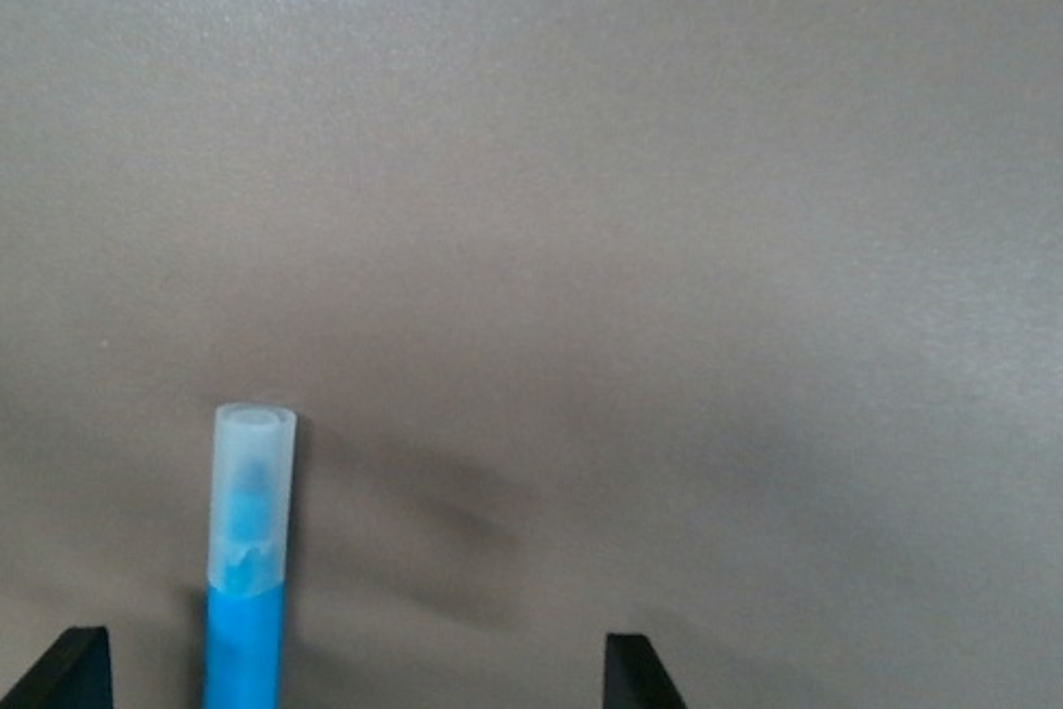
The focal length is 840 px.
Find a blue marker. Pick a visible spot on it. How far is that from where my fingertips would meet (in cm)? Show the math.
Where the fingertips would meet: pixel (366, 653), depth ≈ 16.4 cm
Blue marker: pixel (254, 436), depth ≈ 16.3 cm
Forward = object depth - fingertip depth = 16.3 - 16.4 = -0.1 cm
Right of the fingertips ≈ -2.2 cm
Down from the fingertips ≈ -4.3 cm
Straight-line distance = √(forward² + right² + down²) = √((-0.1)² + (-2.2)² + (-4.3)²) = 4.8 cm
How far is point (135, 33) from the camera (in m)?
0.155
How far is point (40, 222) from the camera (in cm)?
16.3
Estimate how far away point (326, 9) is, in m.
0.152
